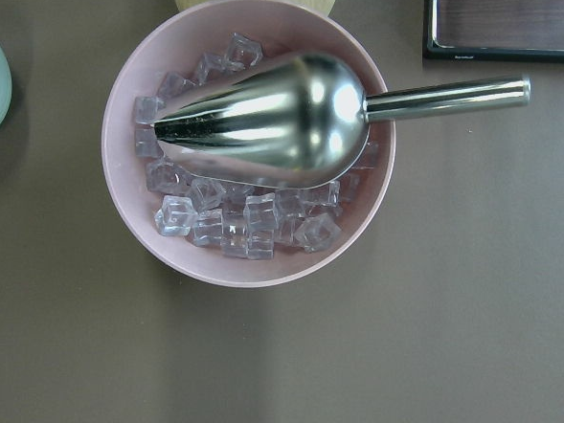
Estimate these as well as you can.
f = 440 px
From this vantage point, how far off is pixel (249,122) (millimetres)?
Looks like 295 mm.

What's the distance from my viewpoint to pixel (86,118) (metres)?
0.410 m or so.

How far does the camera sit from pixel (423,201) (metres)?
I'd estimate 0.387 m.

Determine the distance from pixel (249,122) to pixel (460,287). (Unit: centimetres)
Just about 23.3 cm.

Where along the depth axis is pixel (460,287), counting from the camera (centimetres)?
It's 38.2 cm away.

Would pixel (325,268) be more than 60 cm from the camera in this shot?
nope

